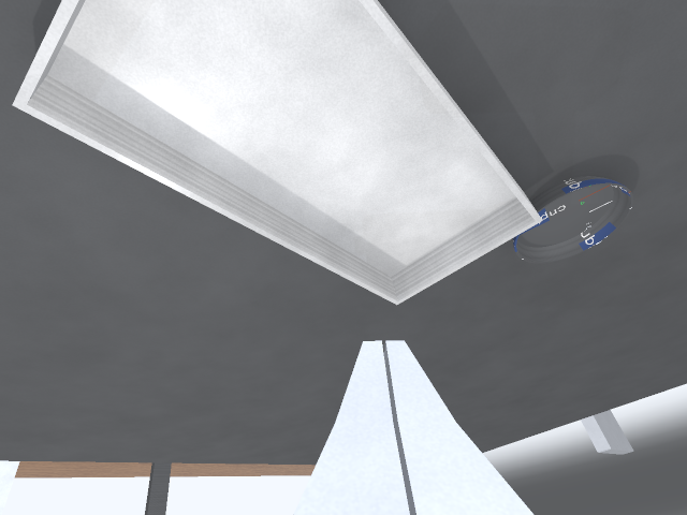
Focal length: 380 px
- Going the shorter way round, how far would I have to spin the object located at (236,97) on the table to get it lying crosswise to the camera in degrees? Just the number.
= 47
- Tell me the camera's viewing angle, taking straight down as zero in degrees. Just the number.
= 52
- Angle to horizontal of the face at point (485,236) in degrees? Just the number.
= 90
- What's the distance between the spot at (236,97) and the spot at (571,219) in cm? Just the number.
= 20.0
